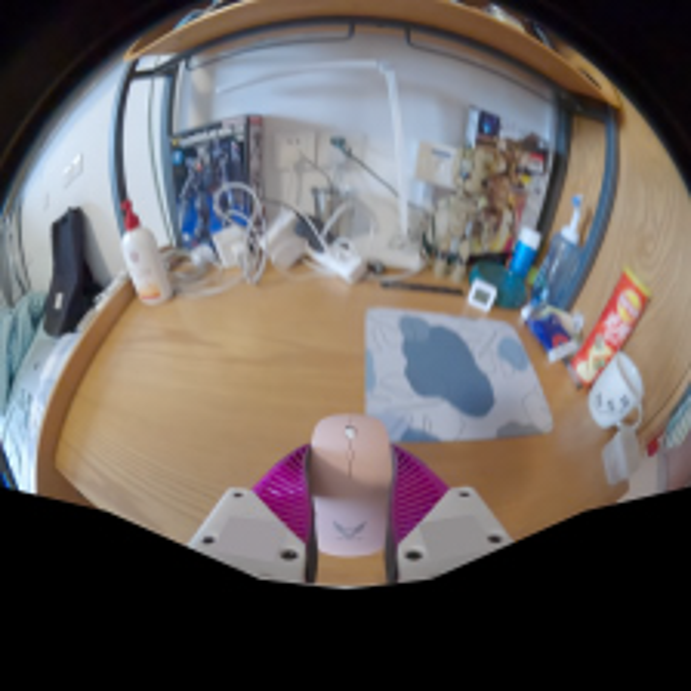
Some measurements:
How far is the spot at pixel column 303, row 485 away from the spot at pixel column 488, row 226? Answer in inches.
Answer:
about 22.9 inches
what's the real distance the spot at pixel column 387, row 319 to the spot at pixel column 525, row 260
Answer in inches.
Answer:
about 14.1 inches
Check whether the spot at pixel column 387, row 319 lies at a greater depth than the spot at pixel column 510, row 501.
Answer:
yes
